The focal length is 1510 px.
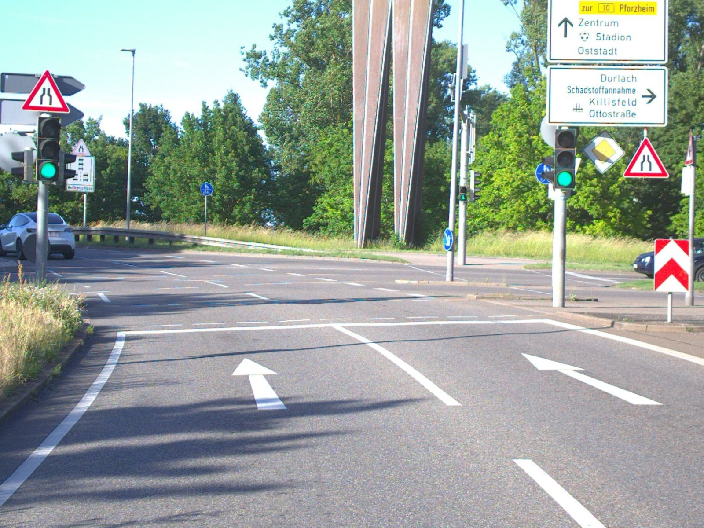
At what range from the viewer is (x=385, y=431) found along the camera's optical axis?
1155cm

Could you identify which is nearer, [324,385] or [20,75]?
[324,385]

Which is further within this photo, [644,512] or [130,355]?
[130,355]

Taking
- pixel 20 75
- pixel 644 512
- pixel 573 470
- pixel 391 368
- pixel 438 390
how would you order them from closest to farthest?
pixel 644 512 → pixel 573 470 → pixel 438 390 → pixel 391 368 → pixel 20 75

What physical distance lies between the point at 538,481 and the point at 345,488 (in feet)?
4.02

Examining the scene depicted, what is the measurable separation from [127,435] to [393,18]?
2330 inches

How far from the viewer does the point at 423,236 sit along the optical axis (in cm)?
6848

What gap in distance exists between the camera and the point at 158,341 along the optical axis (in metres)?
20.6

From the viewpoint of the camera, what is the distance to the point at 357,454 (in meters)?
10.5

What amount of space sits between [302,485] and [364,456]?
1314mm

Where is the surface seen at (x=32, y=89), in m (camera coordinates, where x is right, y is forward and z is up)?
(-5.60, 26.39, 3.04)

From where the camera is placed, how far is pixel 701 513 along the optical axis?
8331 millimetres

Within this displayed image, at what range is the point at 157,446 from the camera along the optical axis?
1086cm

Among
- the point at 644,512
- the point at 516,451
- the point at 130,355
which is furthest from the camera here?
the point at 130,355

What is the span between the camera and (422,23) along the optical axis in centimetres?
6837

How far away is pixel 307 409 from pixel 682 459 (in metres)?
3.81

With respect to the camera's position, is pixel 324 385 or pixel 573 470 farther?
pixel 324 385

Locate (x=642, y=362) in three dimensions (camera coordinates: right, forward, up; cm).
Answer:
(332, 1729, -112)

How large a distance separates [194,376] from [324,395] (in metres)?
2.51

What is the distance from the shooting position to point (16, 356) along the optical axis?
13772mm

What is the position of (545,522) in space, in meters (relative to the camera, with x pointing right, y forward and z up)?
(1.02, 7.99, -1.36)

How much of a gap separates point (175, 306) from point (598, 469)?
19.2 metres

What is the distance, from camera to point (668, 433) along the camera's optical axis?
11.7 meters
